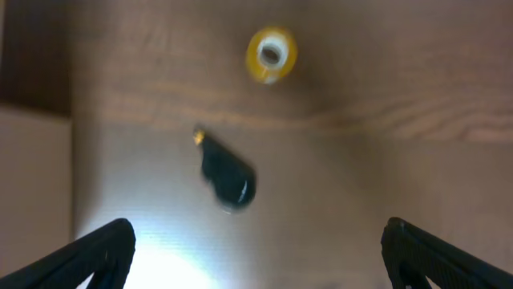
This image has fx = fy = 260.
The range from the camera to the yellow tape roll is 304 millimetres.
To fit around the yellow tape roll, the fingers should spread 60 millimetres.
